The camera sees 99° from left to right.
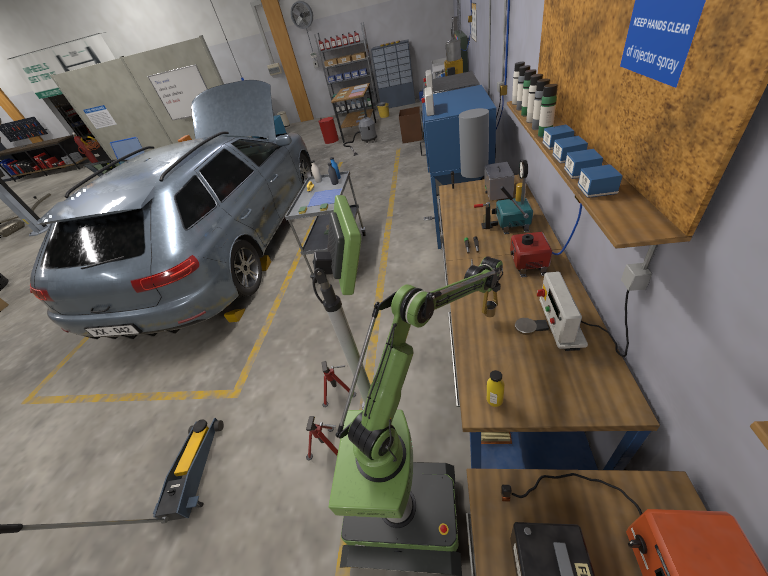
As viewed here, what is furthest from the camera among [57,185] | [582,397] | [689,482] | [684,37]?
[57,185]

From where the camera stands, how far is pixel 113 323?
295.3cm

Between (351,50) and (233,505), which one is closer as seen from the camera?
(233,505)

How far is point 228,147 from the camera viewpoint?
3.857m

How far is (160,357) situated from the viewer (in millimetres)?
3303

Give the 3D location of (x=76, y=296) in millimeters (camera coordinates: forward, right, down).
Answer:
(2868, -2663, 74)

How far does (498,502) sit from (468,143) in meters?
2.548

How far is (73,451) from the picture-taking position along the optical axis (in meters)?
2.669

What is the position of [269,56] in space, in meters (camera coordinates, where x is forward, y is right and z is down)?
(8.716, -3.014, -6.095)

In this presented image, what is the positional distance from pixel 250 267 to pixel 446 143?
8.317 feet

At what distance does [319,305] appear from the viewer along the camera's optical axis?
343.2 cm

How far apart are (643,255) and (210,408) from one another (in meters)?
3.039

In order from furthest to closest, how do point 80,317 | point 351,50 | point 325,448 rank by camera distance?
point 351,50 > point 80,317 > point 325,448

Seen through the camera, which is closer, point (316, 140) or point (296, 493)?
point (296, 493)

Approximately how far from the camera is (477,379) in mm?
1468

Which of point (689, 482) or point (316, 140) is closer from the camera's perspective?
point (689, 482)

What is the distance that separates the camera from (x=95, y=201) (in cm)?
295.5

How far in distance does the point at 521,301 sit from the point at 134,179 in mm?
3555

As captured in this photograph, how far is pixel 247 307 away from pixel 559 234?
10.109 feet

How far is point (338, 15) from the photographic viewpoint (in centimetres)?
807.8

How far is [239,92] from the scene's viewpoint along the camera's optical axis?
5032 millimetres

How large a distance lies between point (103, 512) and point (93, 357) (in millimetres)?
1880

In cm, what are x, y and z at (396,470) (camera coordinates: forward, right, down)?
(125.5, 4.7, 69.2)
